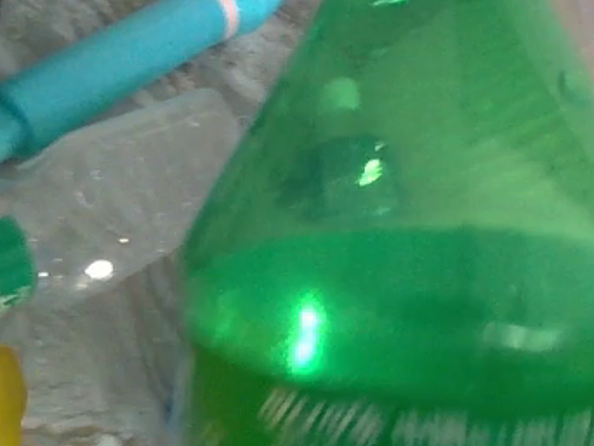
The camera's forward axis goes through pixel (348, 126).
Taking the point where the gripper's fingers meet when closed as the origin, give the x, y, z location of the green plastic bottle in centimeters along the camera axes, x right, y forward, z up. 0.8, -2.8, 1.9
